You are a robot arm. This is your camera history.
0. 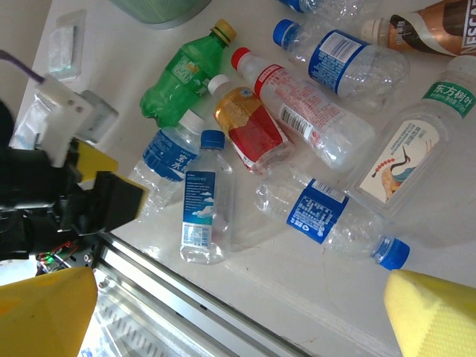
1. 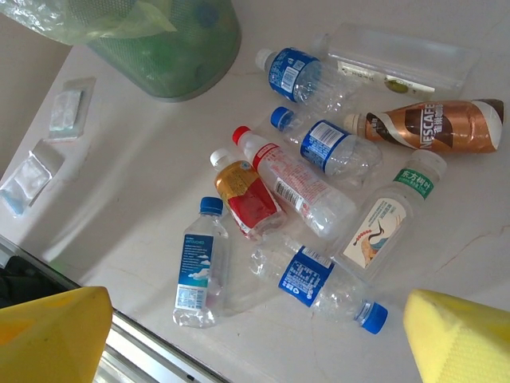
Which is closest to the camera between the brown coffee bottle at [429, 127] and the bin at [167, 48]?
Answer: The brown coffee bottle
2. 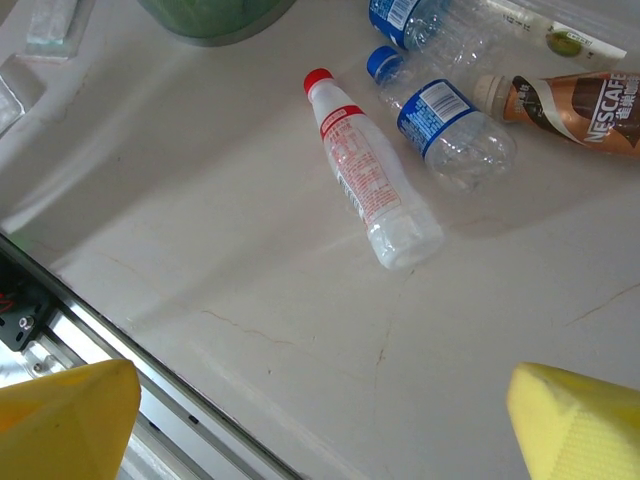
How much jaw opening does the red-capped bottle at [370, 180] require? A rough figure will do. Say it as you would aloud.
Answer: Fifty-one millimetres
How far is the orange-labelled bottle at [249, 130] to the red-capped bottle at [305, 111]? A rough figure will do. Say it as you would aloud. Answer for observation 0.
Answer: Sixty-two millimetres
